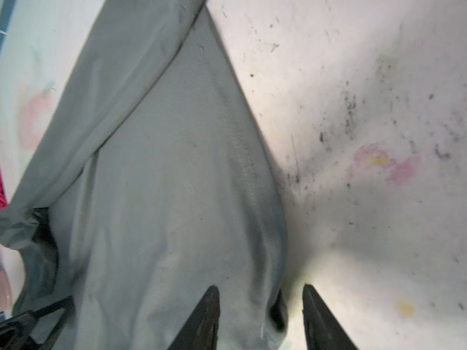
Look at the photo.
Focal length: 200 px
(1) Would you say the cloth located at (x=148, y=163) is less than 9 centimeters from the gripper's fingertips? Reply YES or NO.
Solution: NO.
